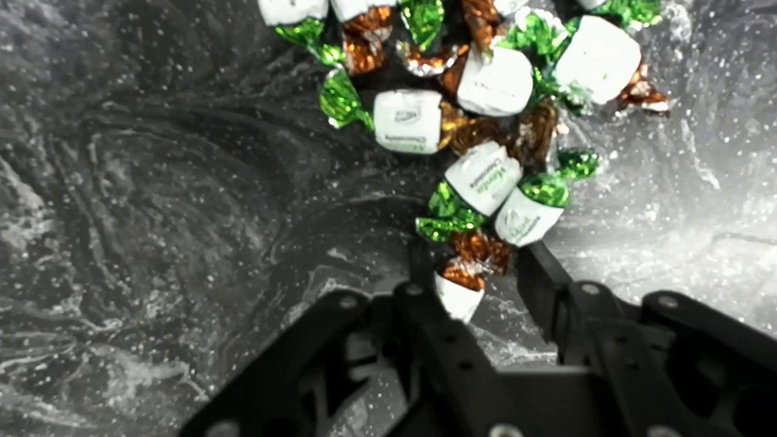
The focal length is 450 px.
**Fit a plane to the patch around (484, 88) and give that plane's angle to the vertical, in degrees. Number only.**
77

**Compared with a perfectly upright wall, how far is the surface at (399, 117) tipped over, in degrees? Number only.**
85

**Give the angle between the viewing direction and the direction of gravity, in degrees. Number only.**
23

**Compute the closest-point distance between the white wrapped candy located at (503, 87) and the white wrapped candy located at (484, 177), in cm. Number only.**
0.9

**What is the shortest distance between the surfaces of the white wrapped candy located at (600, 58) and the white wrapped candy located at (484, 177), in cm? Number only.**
2.5

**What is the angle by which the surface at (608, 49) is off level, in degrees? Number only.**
14

